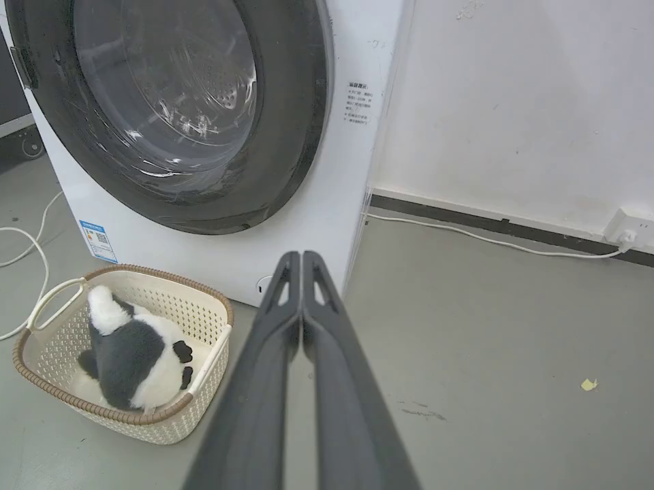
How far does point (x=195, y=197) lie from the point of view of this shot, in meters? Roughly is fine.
0.49
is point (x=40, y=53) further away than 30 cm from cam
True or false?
true
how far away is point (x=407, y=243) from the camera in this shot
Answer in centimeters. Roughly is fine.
98
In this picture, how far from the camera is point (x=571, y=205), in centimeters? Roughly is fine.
96
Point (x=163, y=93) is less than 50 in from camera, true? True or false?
true
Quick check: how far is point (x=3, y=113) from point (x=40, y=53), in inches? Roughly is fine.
33
